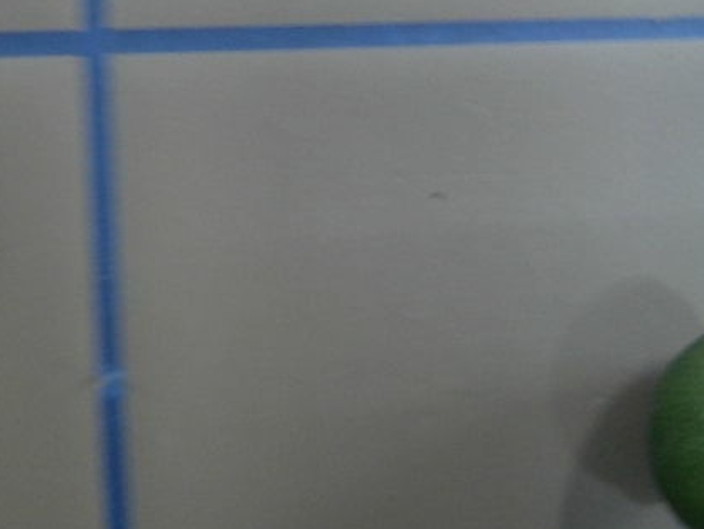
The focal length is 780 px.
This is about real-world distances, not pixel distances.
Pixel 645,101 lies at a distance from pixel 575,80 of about 3.3 centimeters.
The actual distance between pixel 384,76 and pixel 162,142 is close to 9.4 centimeters.
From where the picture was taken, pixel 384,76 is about 32.3 centimeters away.
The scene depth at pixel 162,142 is 31.2 centimeters.
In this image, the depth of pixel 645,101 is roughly 33.9 centimeters.
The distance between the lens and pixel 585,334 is 34.2 centimeters.
